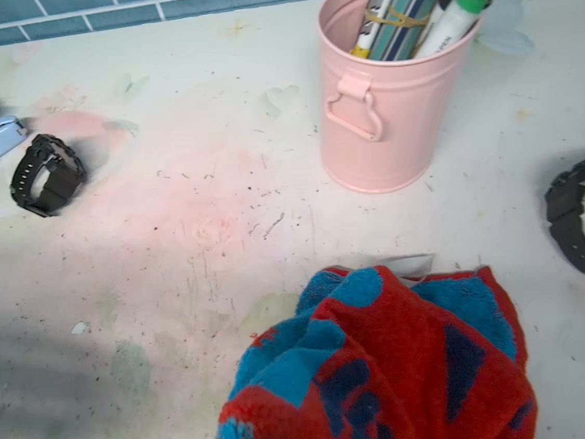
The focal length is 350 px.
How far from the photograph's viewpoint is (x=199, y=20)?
0.487m

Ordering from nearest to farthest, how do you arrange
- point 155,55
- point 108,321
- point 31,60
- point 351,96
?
point 351,96 < point 108,321 < point 155,55 < point 31,60

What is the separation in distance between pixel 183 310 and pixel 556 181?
0.933 ft

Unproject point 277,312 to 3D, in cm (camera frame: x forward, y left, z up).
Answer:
(27.0, 1.3, -6.8)

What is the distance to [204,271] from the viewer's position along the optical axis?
292 millimetres

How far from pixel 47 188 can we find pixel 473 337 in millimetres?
368

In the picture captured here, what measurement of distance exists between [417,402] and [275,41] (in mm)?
394

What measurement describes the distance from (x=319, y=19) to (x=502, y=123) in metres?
0.194

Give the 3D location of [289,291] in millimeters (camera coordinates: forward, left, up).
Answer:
(278, 4, -54)

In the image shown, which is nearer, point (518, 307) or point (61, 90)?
point (518, 307)

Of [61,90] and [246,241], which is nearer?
[246,241]

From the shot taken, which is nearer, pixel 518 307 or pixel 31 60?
pixel 518 307

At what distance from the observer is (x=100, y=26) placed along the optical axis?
534mm

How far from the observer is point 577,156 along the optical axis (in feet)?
1.066

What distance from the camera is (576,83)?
1.196 ft

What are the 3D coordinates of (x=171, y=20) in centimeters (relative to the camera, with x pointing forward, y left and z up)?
(49.7, 17.5, 26.1)

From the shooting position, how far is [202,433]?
0.746 ft

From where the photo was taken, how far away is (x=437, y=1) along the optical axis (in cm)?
25.3

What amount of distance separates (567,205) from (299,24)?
0.331 m

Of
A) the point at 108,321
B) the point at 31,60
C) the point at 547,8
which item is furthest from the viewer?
the point at 31,60

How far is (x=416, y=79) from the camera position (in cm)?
23.4

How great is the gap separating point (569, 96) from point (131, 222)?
1.319 feet

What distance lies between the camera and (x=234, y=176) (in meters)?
0.343
